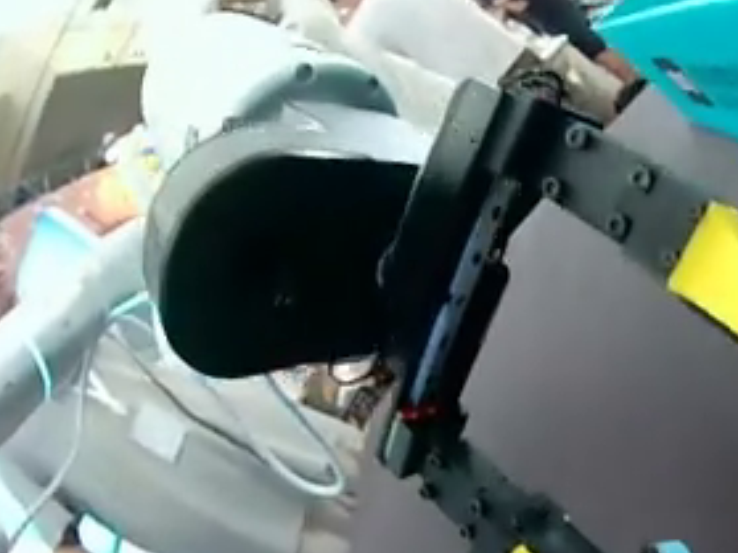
### Using depth, how far is pixel (236,445) from pixel (162,236)? Answer in m.
about 0.886 m

### Of pixel (162,236) and pixel (427,456), which sits deeper in the scene?
pixel (427,456)

### How much distance separates the camera from pixel (239,414)? Answer in m.
about 0.969 m

